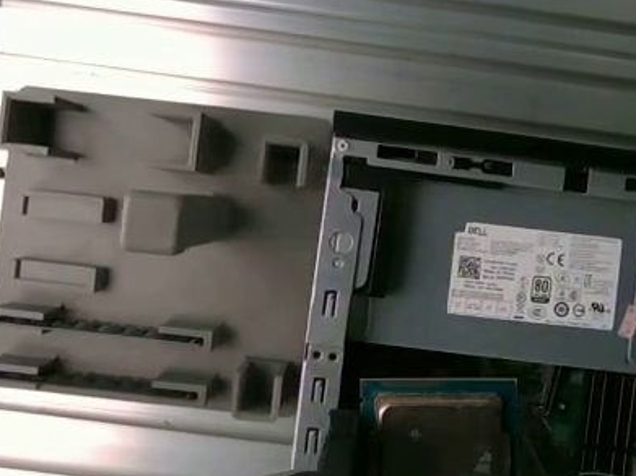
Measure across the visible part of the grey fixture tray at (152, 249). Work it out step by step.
Actual size ≈ 19.4 cm
Edge pixels: (132, 396), (168, 105)
Apparent size = sqrt((168 - 132)^2 + (396 - 105)^2) = 293 px
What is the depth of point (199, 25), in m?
0.453
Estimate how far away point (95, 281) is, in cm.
43.0
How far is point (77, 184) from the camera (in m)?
0.440
